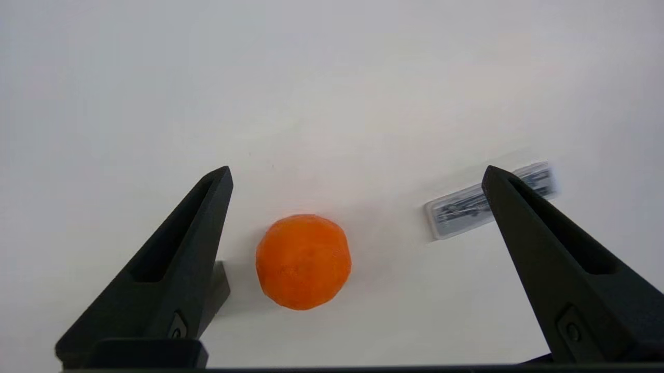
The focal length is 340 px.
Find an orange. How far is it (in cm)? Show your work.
Location: (303, 255)
Endpoints: (293, 215), (312, 307)
Apparent size = √((312 - 293)² + (307 - 215)²) = 94 px
Physical size ≈ 7.0 cm
Distance from the camera = focal length × physical size / apparent size = 340 × 7.0 / 94 = 25.3 cm
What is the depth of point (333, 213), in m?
0.309
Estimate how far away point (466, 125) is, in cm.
31.8
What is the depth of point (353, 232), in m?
0.311
